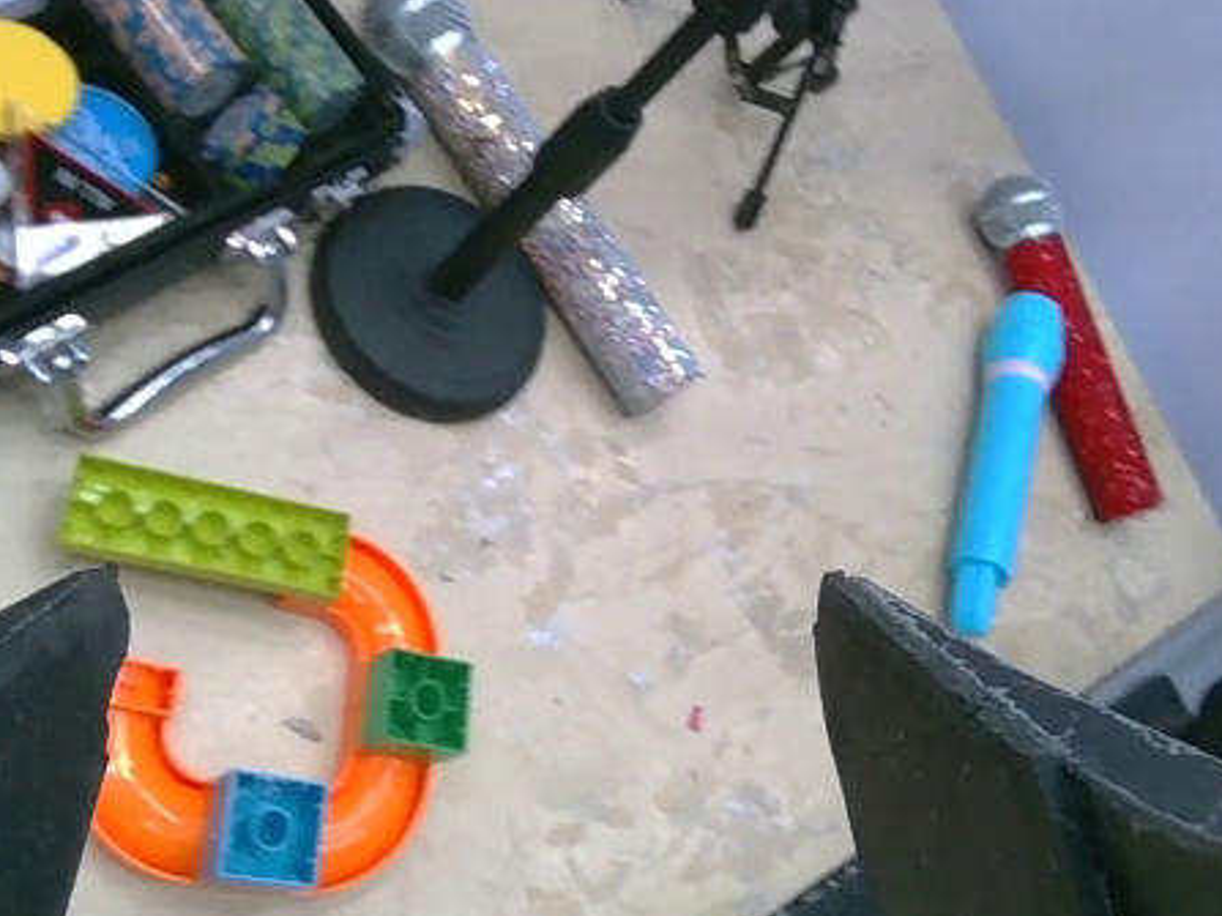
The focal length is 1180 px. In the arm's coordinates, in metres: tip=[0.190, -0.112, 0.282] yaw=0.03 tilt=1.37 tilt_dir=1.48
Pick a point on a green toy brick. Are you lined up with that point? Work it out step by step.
Green toy brick: pixel (148, 518)
Where the gripper would land, going straight down: (37, 842)
Gap right in the image ≈ 0.013 m
Gap up in the image ≈ 0.101 m
Image right, in the arm's axes = (cos(yaw), sin(yaw)) = (cos(0.03), sin(0.03)) = (1.000, 0.030)
Image up, in the arm's axes = (-sin(yaw), cos(yaw)) = (-0.030, 1.000)
Move = gap right × image right + gap up × image up = 0.013 × (1.000, 0.030) + 0.101 × (-0.030, 1.000) = (0.010, 0.101) m
Target = tip + move = (0.190, -0.112) + (0.010, 0.101) = (0.200, -0.011) m
Length of the move = √(0.010² + 0.101²) = 0.101 m
Lined up (within 0.02 m)? 0.101 ≥ 0.02, so no
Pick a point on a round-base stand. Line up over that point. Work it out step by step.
Round-base stand: pixel (438, 354)
Where the gripper would land, going straight down: (37, 842)
Gap right in the image ≈ 0.120 m
Gap up in the image ≈ 0.199 m
Image right, in the arm's axes = (cos(yaw), sin(yaw)) = (cos(0.03), sin(0.03)) = (1.000, 0.030)
Image up, in the arm's axes = (-sin(yaw), cos(yaw)) = (-0.030, 1.000)
Move = gap right × image right + gap up × image up = 0.120 × (1.000, 0.030) + 0.199 × (-0.030, 1.000) = (0.114, 0.203) m
Target = tip + move = (0.190, -0.112) + (0.114, 0.203) = (0.304, 0.091) m
Length of the move = √(0.114² + 0.203²) = 0.233 m
Lined up to begin with (within 0.02 m)? 0.233 ≥ 0.02, so no
